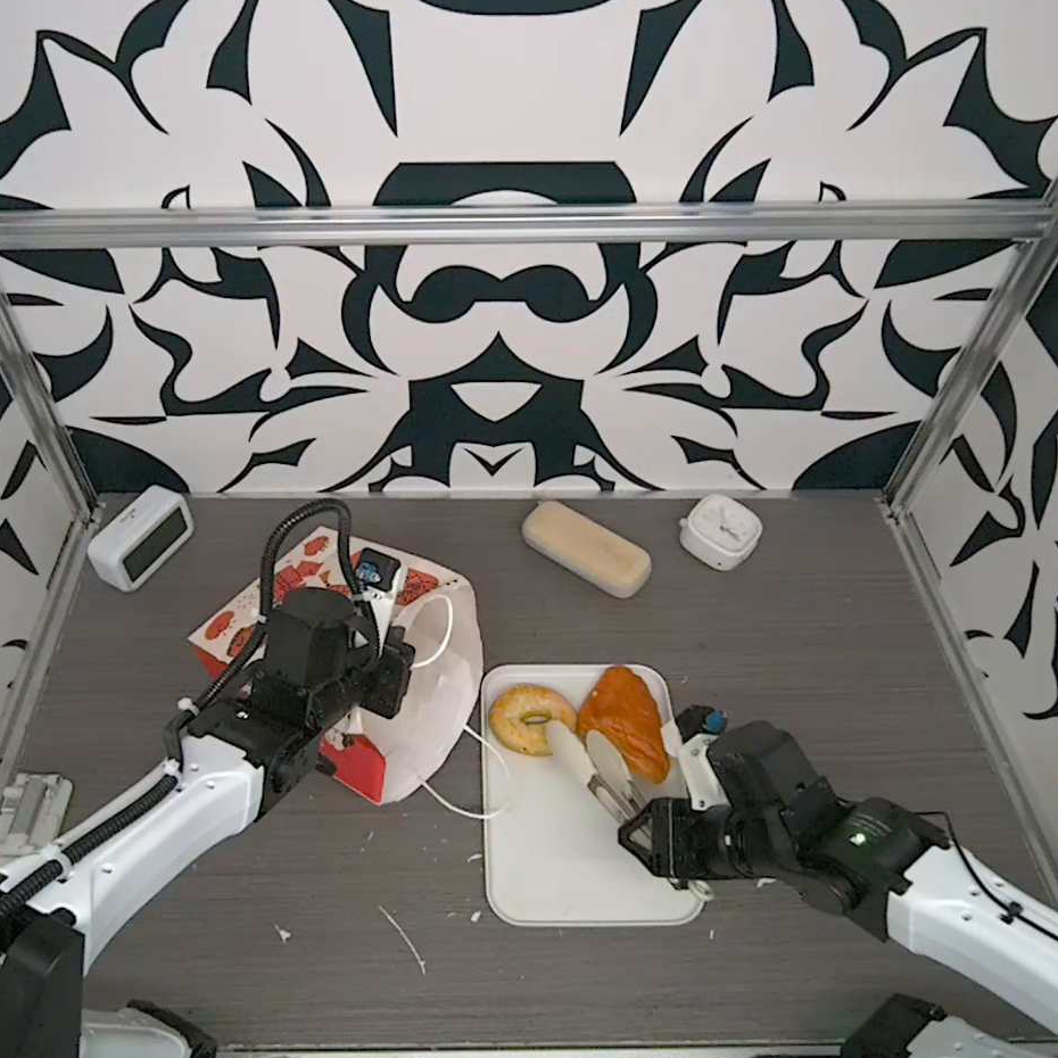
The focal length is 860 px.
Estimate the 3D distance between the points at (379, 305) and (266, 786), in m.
0.655
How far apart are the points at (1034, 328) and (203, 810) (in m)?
1.059
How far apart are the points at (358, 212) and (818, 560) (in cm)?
75.5
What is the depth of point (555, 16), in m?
0.809
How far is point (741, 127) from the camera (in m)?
0.890
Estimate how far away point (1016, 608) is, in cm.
102.7
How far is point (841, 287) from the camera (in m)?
1.038
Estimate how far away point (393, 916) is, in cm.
86.2
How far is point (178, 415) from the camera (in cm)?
116.7
